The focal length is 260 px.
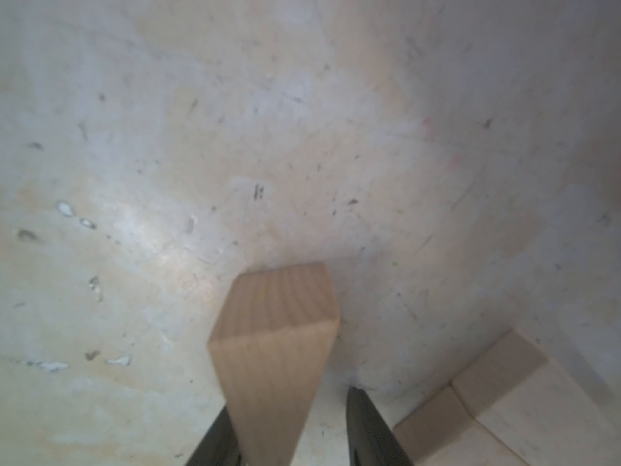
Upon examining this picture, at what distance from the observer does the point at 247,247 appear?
0.072m

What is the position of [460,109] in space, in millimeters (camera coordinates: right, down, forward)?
(36, -28, 65)

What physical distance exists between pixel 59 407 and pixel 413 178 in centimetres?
13.3

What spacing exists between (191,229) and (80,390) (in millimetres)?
69

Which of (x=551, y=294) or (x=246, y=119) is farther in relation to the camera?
(x=551, y=294)

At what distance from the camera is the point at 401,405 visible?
0.094 meters

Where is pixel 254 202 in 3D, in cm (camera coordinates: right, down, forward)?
(-1.5, -0.7, 6.8)

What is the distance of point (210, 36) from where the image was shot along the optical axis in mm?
57

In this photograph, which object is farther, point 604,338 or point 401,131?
point 604,338

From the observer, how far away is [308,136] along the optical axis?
6.4 centimetres

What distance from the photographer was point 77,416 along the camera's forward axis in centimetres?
8.7

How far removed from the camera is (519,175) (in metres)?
0.071

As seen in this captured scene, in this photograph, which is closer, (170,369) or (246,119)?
(246,119)

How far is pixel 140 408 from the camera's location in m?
0.087

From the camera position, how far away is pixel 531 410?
0.081 metres

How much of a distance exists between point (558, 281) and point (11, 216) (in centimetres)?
15.5

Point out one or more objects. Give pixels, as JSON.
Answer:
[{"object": "wooden block", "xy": [276, 343]}]
